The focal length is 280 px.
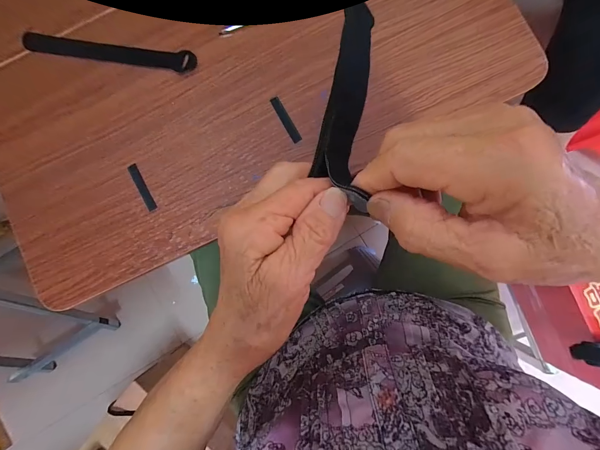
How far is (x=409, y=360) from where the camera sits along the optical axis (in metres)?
0.228

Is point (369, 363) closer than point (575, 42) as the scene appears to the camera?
Yes

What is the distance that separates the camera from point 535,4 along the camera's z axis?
1007mm

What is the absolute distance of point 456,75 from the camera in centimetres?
28.9

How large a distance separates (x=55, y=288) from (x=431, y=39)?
0.466m

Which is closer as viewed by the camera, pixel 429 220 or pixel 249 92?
pixel 429 220

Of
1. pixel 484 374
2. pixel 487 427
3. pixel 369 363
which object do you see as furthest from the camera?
pixel 369 363

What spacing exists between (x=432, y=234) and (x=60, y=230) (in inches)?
14.08

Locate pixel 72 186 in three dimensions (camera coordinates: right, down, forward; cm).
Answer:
(-24.1, -4.1, 29.8)

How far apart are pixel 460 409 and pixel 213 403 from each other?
0.158 meters

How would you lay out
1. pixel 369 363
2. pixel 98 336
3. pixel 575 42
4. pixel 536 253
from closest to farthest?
1. pixel 536 253
2. pixel 369 363
3. pixel 575 42
4. pixel 98 336

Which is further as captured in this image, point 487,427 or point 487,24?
point 487,24

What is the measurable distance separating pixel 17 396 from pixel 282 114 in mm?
1095

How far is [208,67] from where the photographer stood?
1.011 feet

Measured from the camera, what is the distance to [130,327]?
985 mm

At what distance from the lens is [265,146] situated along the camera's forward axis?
0.302 meters

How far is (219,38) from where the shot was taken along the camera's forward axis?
31.0 cm

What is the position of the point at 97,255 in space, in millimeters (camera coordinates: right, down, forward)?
(-209, 31, 290)

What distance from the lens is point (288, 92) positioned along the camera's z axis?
0.992ft

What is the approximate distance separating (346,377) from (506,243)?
0.574 ft

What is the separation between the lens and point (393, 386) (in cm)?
21.1

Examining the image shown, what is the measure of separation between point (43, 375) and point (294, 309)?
1.095 m

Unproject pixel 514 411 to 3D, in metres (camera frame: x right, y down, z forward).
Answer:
(0.134, 0.116, 0.175)
